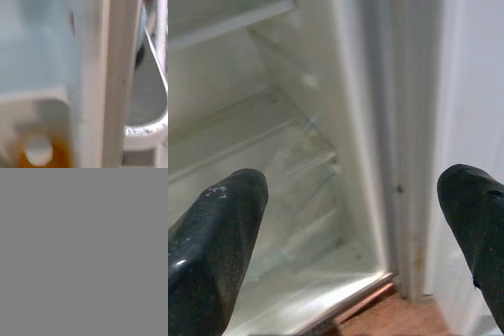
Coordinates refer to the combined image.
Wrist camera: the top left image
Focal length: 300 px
Relative to the point at (81, 110), how far back does the white rack located at (153, 112) sit? Answer: 25.5 centimetres
Estimate the distance that separates the point at (81, 110) and the white rack located at (153, 112). Answer: 27.7 centimetres
between the point at (131, 11) and the point at (143, 127) which is further from camera Answer: The point at (143, 127)
Let me know the depth of the point at (57, 83). Answer: 18.0 centimetres
Is the point at (78, 108) nearer than 10 centimetres to the camera or not? Answer: No
So how far away from us is the point at (124, 76) in this picture? Answer: 17.1 centimetres
